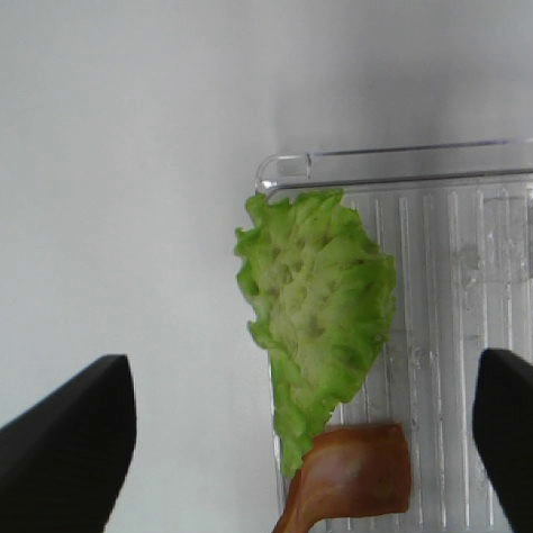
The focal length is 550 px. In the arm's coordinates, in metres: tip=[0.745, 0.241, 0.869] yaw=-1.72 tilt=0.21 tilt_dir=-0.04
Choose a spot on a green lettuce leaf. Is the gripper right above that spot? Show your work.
Green lettuce leaf: pixel (316, 280)
Spot straight below the gripper: (303, 282)
Offset right in the image ≈ 0.005 m
Offset up in the image ≈ -0.001 m
Image right, in the arm's axes = (cos(yaw), sin(yaw)) = (cos(-1.72), sin(-1.72)) = (-0.149, -0.989)
Image up, in the arm's axes = (-sin(yaw), cos(yaw)) = (0.989, -0.149)
Move = offset right × image right + offset up × image up = 0.005 × (-0.149, -0.989) + (-0.001) × (0.989, -0.149) = (-0.002, -0.005) m
New position = tip + move = (0.745, 0.241) + (-0.002, -0.005) = (0.743, 0.236) m
Distance to move = √((-0.002)² + (-0.005)²) = 0.005 m
Lined up (within 0.02 m)? 0.005 < 0.02, so yes
